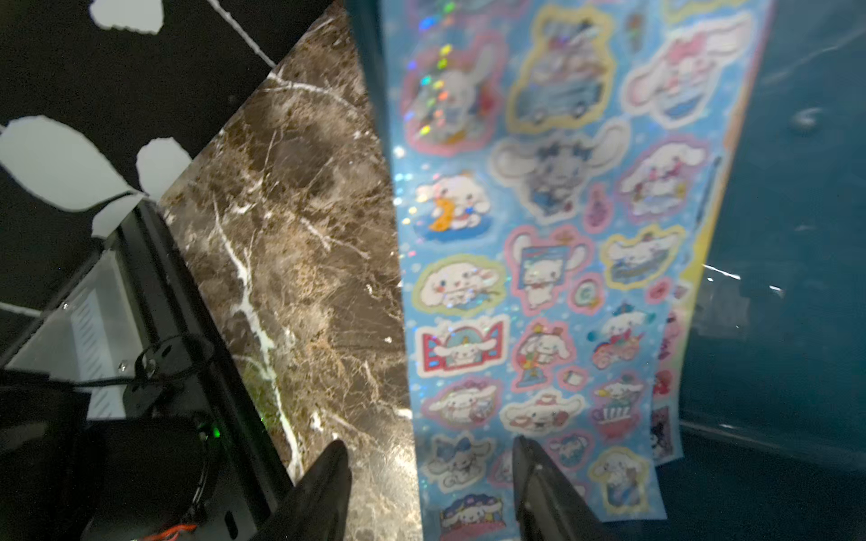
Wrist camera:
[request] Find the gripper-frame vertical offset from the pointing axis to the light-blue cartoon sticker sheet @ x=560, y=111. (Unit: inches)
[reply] Up: 3.5in.
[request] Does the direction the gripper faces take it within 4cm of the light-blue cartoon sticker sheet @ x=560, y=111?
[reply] No.
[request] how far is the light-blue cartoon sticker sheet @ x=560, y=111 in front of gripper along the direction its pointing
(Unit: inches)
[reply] 0.8in.
